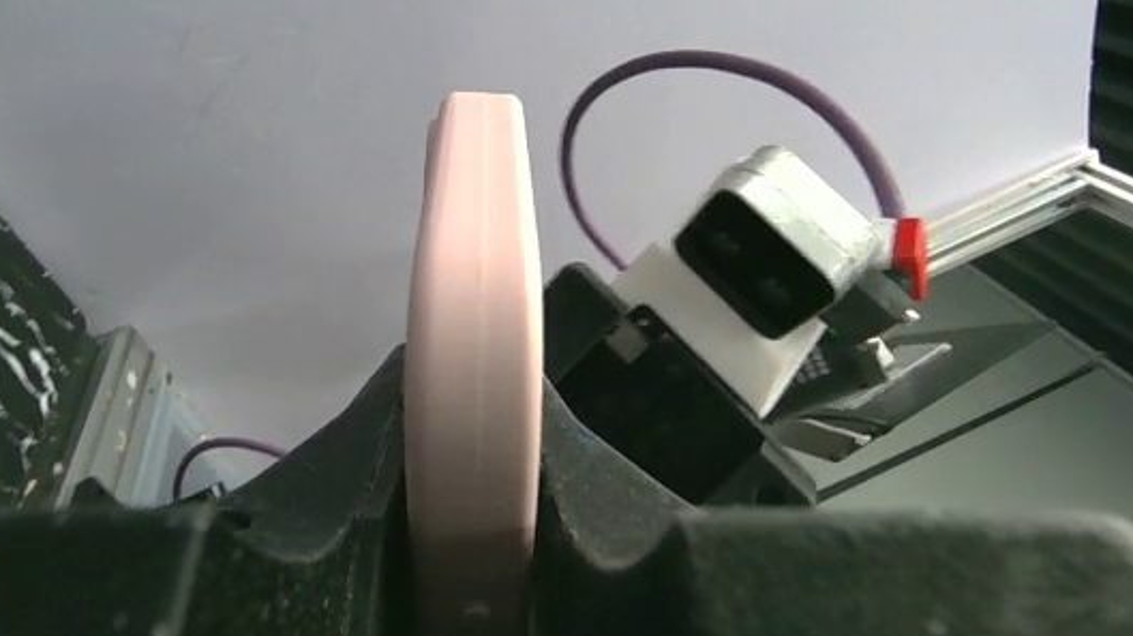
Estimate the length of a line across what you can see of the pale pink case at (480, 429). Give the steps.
Physical span ≈ 1.3 cm
Opposite edges: (405, 429), (540, 429)
Apparent span = 540 - 405 = 135 px
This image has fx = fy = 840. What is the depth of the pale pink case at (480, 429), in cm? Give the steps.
Distance from the camera = focal length · physical span / apparent span = 840 · 1.3 / 135 = 8.1 cm
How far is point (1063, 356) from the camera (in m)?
3.03
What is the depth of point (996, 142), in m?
0.83
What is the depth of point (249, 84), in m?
0.66
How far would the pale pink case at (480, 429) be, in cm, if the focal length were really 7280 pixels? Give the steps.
Distance from the camera = focal length · physical span / apparent span = 7280 · 1.3 / 135 = 70.1 cm
